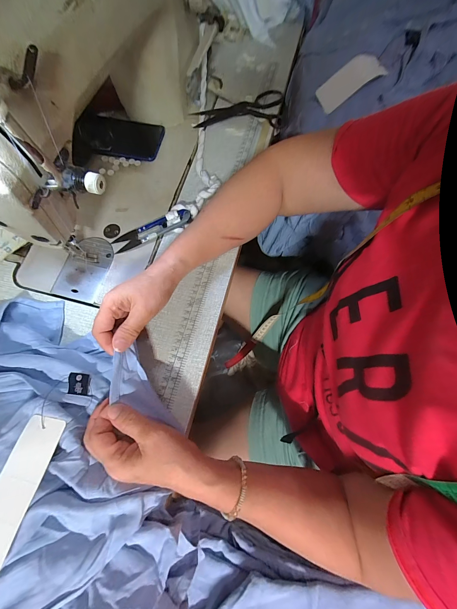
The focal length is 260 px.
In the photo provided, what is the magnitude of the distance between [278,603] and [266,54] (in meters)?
0.91

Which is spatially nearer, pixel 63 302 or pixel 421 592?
pixel 421 592

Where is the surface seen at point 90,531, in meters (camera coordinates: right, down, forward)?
(-0.129, 0.212, 0.243)

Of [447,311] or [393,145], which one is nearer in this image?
[447,311]

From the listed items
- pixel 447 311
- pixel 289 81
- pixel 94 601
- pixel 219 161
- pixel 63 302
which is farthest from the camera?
pixel 289 81

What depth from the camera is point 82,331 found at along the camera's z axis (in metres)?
0.34

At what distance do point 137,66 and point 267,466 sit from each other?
54.4 centimetres

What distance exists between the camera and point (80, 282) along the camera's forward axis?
364mm

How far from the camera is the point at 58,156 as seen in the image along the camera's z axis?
9.29 inches

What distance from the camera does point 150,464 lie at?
0.24 metres

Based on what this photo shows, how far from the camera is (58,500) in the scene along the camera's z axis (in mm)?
237

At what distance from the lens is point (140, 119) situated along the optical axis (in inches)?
17.64

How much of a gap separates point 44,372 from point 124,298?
13.4cm

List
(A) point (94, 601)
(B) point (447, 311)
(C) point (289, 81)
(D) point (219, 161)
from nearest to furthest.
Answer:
(B) point (447, 311)
(A) point (94, 601)
(D) point (219, 161)
(C) point (289, 81)

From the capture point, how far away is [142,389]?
290mm

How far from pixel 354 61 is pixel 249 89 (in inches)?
7.29

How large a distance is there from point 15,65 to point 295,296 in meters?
0.46

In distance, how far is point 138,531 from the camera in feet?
0.81

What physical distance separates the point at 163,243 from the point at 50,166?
181 millimetres

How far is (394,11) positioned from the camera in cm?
48.8

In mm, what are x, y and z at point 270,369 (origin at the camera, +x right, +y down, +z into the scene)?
(92, 143, 574)

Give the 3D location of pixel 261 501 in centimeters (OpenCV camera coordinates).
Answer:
(3.3, 19.8, 26.3)

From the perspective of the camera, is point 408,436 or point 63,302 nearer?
point 408,436
